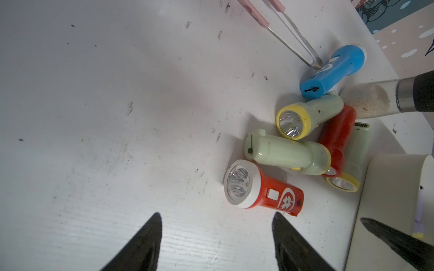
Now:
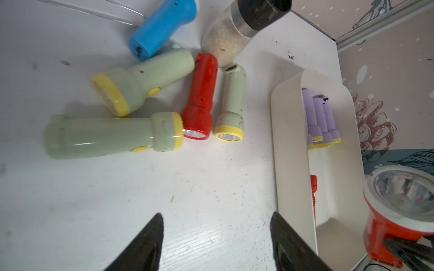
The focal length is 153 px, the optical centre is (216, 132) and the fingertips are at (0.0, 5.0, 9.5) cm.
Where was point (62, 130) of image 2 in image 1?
[269, 144]
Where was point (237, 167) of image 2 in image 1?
[329, 211]
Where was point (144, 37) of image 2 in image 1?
[327, 82]
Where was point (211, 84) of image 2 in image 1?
[347, 133]
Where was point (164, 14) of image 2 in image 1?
[342, 68]
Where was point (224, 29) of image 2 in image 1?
[376, 94]
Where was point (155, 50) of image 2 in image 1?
[325, 93]
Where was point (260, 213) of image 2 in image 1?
[331, 264]
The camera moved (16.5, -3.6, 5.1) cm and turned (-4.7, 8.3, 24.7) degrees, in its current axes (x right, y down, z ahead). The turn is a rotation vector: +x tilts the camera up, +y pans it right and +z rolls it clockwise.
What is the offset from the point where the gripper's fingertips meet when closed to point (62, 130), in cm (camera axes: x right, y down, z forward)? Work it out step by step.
Match in image 1: (269, 144)
Lens distortion: small
Without the rotation = (269, 144) rotated by (4.7, -8.3, -24.7) degrees = (243, 114)
Shift in x = 243 − 62 = 181 px
Pixels from centre = 243 − 216 = 27 px
Depth = (focal length × move right − pixels from centre × move ahead) ÷ shift = (153 × 16.5 − 27 × 5.1) ÷ 181 = (2524.5 − 137.7) ÷ 181 = 2386.8 ÷ 181 = 13.2 cm
Right of the camera = (x − centre x) × depth ÷ focal length = (62 − 216) × 13.2 ÷ 153 = -13.3 cm
Down from the camera = (y − centre y) × depth ÷ focal length = (130 − 132) × 13.2 ÷ 153 = -0.2 cm
Offset = (right, down, depth) − fingertips = (-13.3, -0.2, 13.2) − (0.0, 5.0, 9.5) = (-13.3, -5.2, 3.7) cm
Between the fingers? no
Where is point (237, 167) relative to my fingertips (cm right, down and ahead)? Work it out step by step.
Match in image 1: (329, 211)
Lens distortion: small
Without the rotation = (329, 211) rotated by (4.7, -8.3, -24.7) degrees = (313, 147)
Shift in x = 313 − 237 = 76 px
Pixels from centre = 313 − 216 = 97 px
Depth = (focal length × move right − pixels from centre × move ahead) ÷ shift = (153 × 16.5 − 97 × 5.1) ÷ 76 = (2524.5 − 494.7) ÷ 76 = 2029.8 ÷ 76 = 26.7 cm
Right of the camera ≈ 3.8 cm
Down from the camera ≈ 5.8 cm
Offset = (right, down, depth) − fingertips = (3.8, 5.8, 26.7) − (0.0, 5.0, 9.5) = (3.8, 0.8, 17.2) cm
Between the fingers? no
